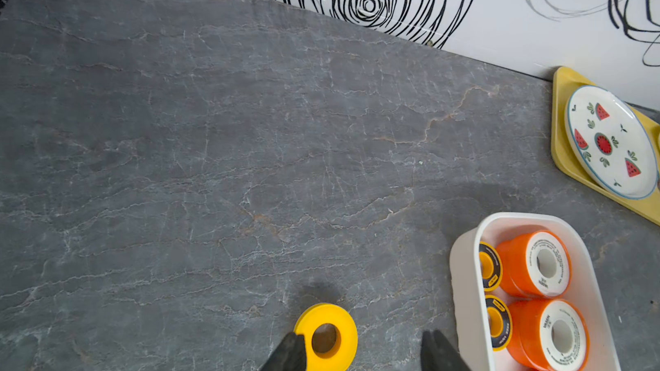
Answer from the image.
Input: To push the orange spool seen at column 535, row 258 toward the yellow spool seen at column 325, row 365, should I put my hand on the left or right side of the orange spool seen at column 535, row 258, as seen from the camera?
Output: right
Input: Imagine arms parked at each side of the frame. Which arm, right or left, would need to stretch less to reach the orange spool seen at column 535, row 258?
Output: right
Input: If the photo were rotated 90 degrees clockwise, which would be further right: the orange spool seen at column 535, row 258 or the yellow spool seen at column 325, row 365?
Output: the orange spool
